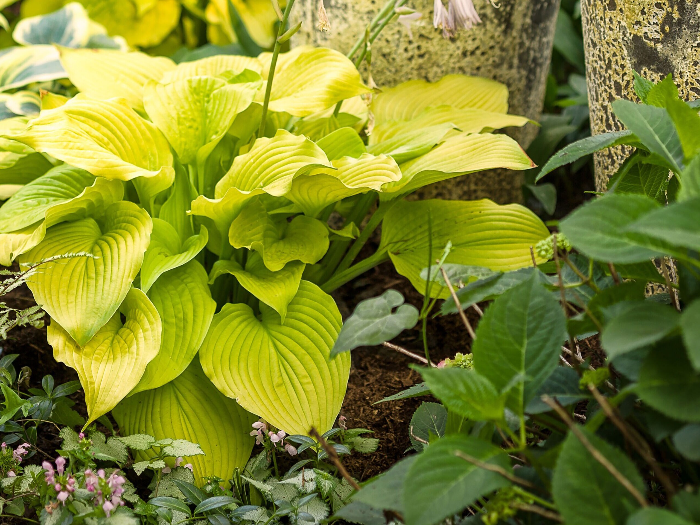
> Is the glossy green leaf located at (280, 361) small enough across to fit a 0.3 m opening?
Yes.
> how long is the hosta leaf with veins located at (464, 232)
Answer in metres.
Around 0.2 m long.
> What is the distance between the glossy green leaf located at (280, 361) and the hosta leaf with veins located at (464, 232), measured point to point? Answer in metres.
Close to 0.3 m.
